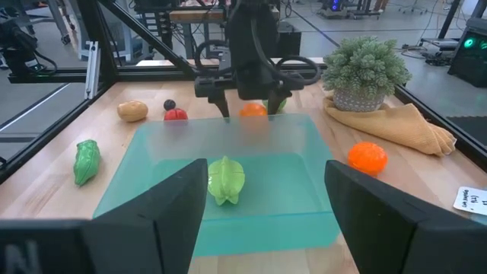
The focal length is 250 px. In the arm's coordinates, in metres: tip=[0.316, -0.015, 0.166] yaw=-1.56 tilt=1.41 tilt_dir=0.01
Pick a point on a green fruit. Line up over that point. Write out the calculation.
Green fruit: at (225, 170)
Spot straight below the gripper: below the image
Error right in the image ≈ -0.034 m
Error up in the image ≈ 0.167 m
Image right, in the arm's axes = (cos(yaw), sin(yaw)) = (cos(-1.56), sin(-1.56)) = (0.011, -1.000)
Image up, in the arm's axes = (-sin(yaw), cos(yaw)) = (1.000, 0.011)
Move = error right × image right + error up × image up = -0.034 × (0.011, -1.000) + 0.167 × (1.000, 0.011) = (0.167, 0.036) m
Target = tip + move = (0.316, -0.015) + (0.167, 0.036) = (0.483, 0.021) m
Distance to move = √(0.167² + 0.036²) = 0.171 m
Lined up already (within 0.02 m)? 0.171 ≥ 0.02, so no
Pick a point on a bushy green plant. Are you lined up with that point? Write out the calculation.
Bushy green plant: at (366, 69)
Spot straight below the gripper: below the image
Error right in the image ≈ 0.196 m
Error up in the image ≈ 0.326 m
Image right, in the arm's axes = (cos(yaw), sin(yaw)) = (cos(-1.56), sin(-1.56)) = (0.011, -1.000)
Image up, in the arm's axes = (-sin(yaw), cos(yaw)) = (1.000, 0.011)
Move = error right × image right + error up × image up = 0.196 × (0.011, -1.000) + 0.326 × (1.000, 0.011) = (0.328, -0.192) m
Target = tip + move = (0.316, -0.015) + (0.328, -0.192) = (0.644, -0.207) m
Distance to move = √(0.328² + (-0.192)²) = 0.380 m
Lined up (within 0.02 m)? 0.380 ≥ 0.02, so no
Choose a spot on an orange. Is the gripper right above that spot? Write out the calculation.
Orange: at (367, 155)
Spot straight below the gripper: below the image
Error right in the image ≈ 0.166 m
Error up in the image ≈ 0.205 m
Image right, in the arm's axes = (cos(yaw), sin(yaw)) = (cos(-1.56), sin(-1.56)) = (0.011, -1.000)
Image up, in the arm's axes = (-sin(yaw), cos(yaw)) = (1.000, 0.011)
Move = error right × image right + error up × image up = 0.166 × (0.011, -1.000) + 0.205 × (1.000, 0.011) = (0.207, -0.164) m
Target = tip + move = (0.316, -0.015) + (0.207, -0.164) = (0.523, -0.179) m
Distance to move = √(0.207² + (-0.164)²) = 0.264 m
Lined up (within 0.02 m)? 0.264 ≥ 0.02, so no
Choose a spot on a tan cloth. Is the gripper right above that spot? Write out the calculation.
Tan cloth: at (398, 124)
Spot straight below the gripper: below the image
Error right in the image ≈ 0.257 m
Error up in the image ≈ 0.293 m
Image right, in the arm's axes = (cos(yaw), sin(yaw)) = (cos(-1.56), sin(-1.56)) = (0.011, -1.000)
Image up, in the arm's axes = (-sin(yaw), cos(yaw)) = (1.000, 0.011)
Move = error right × image right + error up × image up = 0.257 × (0.011, -1.000) + 0.293 × (1.000, 0.011) = (0.296, -0.254) m
Target = tip + move = (0.316, -0.015) + (0.296, -0.254) = (0.612, -0.269) m
Distance to move = √(0.296² + (-0.254)²) = 0.390 m
Lined up (within 0.02 m)? 0.390 ≥ 0.02, so no
